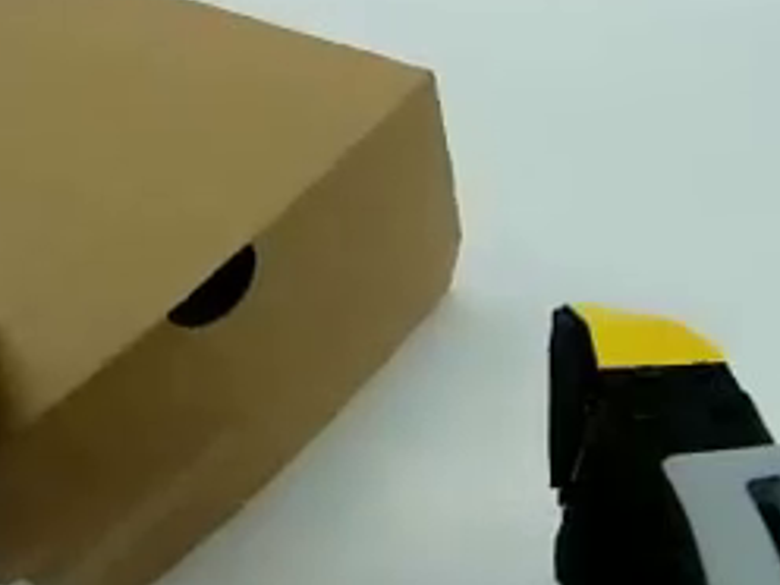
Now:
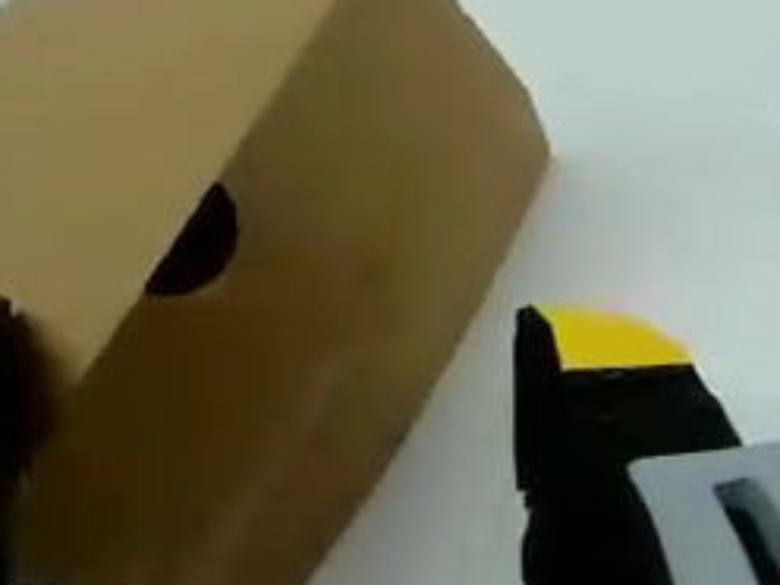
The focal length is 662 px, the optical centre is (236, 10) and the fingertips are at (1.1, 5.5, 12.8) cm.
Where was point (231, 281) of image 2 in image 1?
[228, 322]
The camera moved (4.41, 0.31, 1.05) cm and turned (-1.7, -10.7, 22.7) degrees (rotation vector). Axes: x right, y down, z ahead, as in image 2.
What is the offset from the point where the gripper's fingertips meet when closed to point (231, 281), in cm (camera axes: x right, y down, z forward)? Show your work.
In image 1: (228, 322)
Lens distortion: noticeable, but triangulation still works here
With the camera's turn undone = (228, 322) rotated by (1.7, 10.7, -22.7) degrees = (470, 262)
Parallax in x = 470 - 231 = 239 px
Pixels from centre = 470 - 236 = 234 px
Depth = (focal length · move right - pixels from centre · move ahead) / parallax = (662 · 4.41 - 234 · 1.05) / 239 = (2919.42 - 245.7) / 239 = 2673.72 / 239 = 11.2 cm
Right of the camera ≈ -0.1 cm
Down from the camera ≈ 4.9 cm
Offset = (right, down, depth) - fingertips = (-0.1, 4.9, 11.2) - (1.1, 5.5, 12.8) = (-1.2, -0.6, -1.6) cm
Between the fingers? yes
